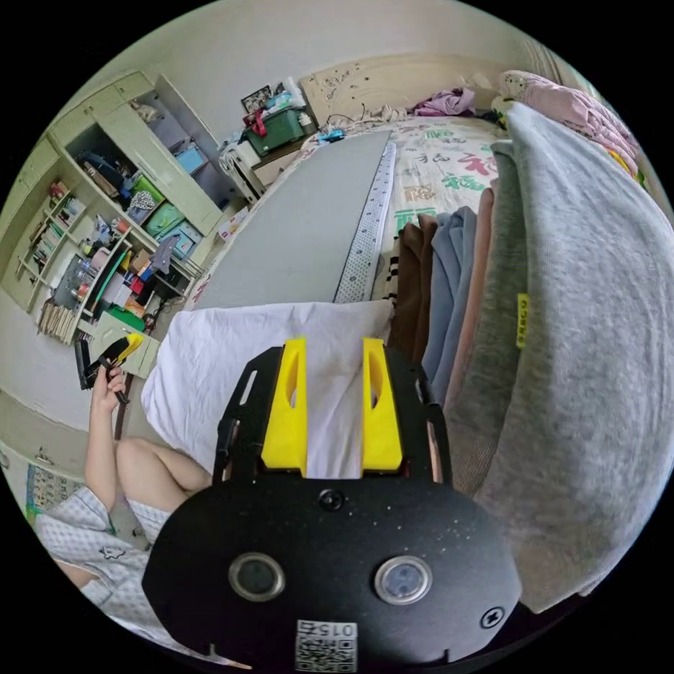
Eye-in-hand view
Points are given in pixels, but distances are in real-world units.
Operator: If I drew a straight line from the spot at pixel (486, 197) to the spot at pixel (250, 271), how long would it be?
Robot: 0.444 metres
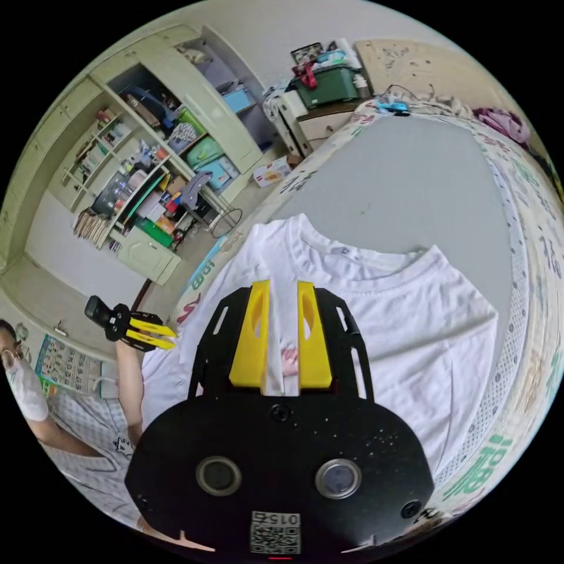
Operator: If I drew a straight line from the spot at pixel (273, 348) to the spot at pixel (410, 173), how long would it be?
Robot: 0.413 metres
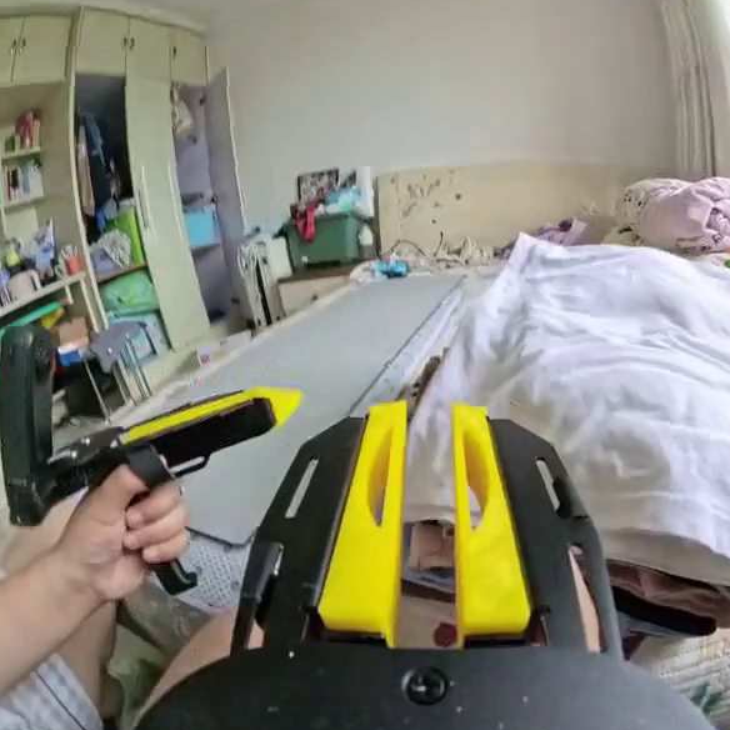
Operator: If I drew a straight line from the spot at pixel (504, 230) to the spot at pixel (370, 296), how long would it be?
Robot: 1.334 metres
